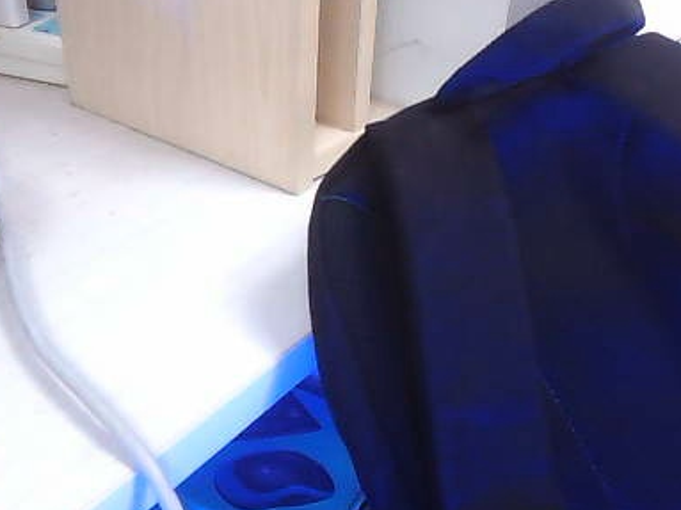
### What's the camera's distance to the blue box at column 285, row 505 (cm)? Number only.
63.3

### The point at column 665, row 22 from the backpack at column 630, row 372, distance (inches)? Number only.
15.6

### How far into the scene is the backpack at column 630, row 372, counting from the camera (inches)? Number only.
16.3

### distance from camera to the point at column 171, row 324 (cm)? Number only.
38.1

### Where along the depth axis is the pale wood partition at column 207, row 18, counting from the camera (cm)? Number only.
48.2

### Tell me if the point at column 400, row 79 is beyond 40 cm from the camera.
yes

